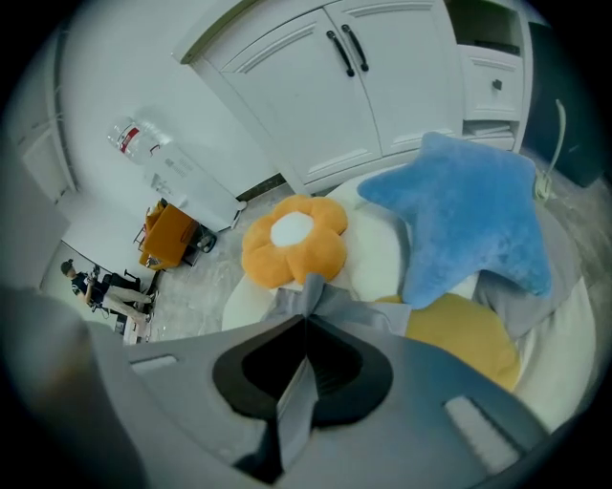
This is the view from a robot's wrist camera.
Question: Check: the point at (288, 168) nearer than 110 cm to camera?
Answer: Yes

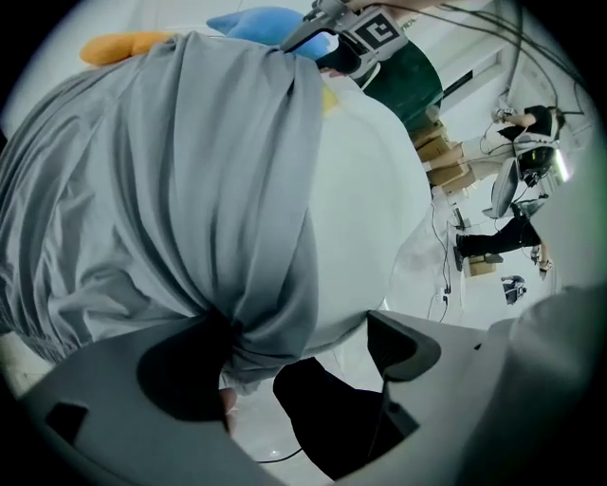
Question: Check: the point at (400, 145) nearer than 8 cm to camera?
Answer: No

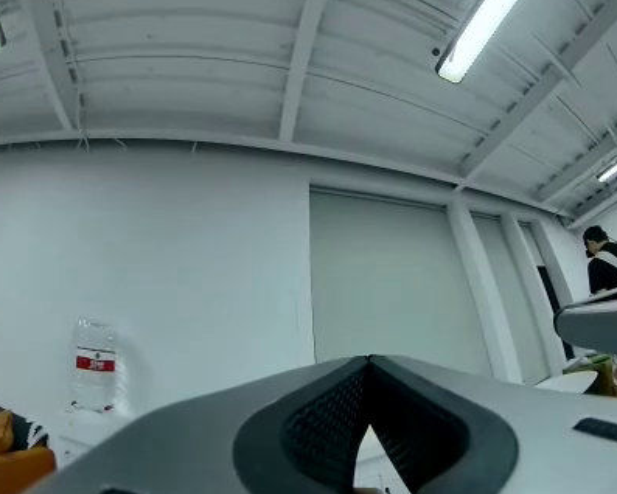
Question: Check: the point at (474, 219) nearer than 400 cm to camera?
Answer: Yes

